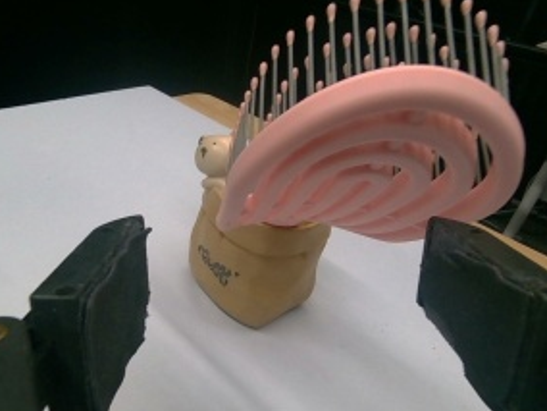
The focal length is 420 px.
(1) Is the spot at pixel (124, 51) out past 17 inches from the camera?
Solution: Yes.
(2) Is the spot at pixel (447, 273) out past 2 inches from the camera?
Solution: Yes.
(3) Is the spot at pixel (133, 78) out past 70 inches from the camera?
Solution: No.
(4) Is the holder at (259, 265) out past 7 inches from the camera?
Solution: Yes.
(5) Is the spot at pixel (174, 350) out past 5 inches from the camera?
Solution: Yes.
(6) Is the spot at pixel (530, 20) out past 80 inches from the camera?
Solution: No.
